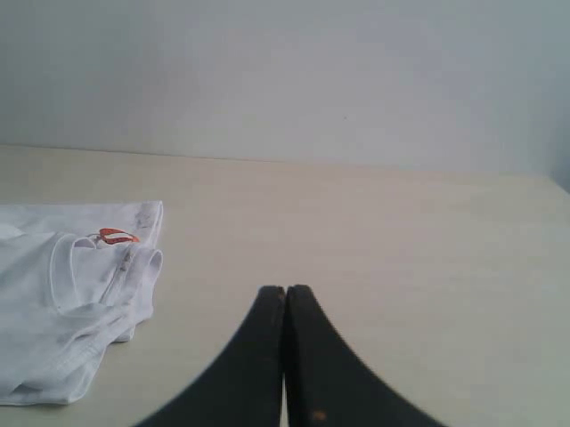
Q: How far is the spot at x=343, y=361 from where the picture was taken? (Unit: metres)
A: 0.080 m.
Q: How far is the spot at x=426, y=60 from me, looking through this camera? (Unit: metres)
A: 0.601 m.
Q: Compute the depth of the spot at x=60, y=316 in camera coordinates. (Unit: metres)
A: 0.328 m.
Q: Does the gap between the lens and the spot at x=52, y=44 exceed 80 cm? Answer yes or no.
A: No.
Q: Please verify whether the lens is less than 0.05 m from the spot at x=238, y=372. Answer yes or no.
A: No.
